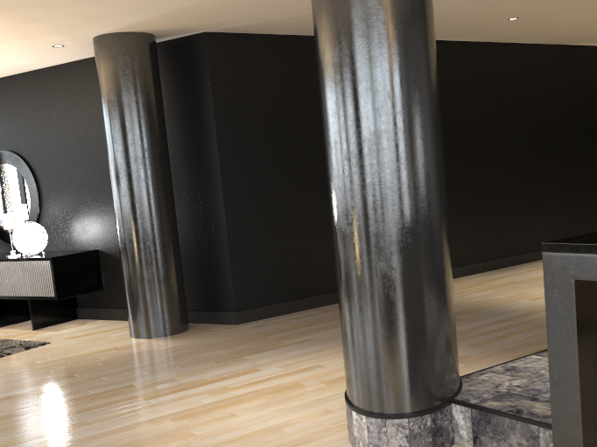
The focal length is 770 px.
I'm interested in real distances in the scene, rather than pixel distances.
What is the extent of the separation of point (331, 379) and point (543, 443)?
6.76 feet

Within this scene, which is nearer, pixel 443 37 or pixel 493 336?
pixel 493 336

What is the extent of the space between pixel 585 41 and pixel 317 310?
5259 millimetres

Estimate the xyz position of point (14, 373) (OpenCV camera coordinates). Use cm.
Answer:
(-226, 120, 622)

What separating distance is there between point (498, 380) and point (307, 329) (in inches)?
121

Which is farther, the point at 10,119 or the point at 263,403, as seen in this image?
the point at 10,119

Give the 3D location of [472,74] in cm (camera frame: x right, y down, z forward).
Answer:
(205, -175, 911)

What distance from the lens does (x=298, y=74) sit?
7776 millimetres

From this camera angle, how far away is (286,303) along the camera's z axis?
25.2ft

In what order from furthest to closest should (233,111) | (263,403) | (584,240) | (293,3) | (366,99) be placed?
1. (233,111)
2. (293,3)
3. (263,403)
4. (366,99)
5. (584,240)

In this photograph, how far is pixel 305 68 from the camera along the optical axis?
7822 mm

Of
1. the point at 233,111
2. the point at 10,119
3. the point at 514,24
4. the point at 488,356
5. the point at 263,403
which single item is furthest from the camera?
the point at 10,119

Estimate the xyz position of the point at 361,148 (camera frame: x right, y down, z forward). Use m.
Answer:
(0.28, -0.34, 3.48)

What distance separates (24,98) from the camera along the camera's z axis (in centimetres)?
876

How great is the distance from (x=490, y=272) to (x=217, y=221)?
3.59 m

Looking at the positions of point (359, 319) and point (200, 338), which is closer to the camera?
point (359, 319)

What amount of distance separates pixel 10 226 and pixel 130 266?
7.38ft

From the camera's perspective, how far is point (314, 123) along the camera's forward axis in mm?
7888

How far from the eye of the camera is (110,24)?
21.7ft

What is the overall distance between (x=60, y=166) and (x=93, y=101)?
0.88 m

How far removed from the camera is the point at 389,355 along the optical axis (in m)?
3.52

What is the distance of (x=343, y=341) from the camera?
12.5ft

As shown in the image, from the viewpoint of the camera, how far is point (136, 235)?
7.07 m
